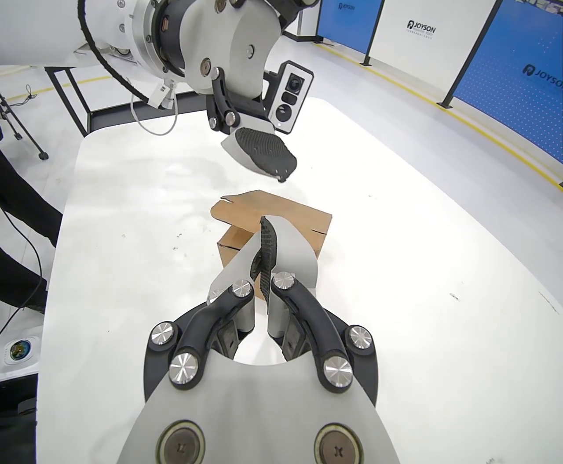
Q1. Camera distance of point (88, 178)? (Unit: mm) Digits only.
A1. 358

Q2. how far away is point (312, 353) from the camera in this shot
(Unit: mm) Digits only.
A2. 66

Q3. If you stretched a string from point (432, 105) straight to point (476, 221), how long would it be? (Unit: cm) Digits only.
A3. 262.4

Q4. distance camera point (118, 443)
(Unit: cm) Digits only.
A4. 16.2

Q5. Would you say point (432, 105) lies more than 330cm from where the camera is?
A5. No

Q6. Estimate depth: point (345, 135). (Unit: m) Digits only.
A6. 0.440

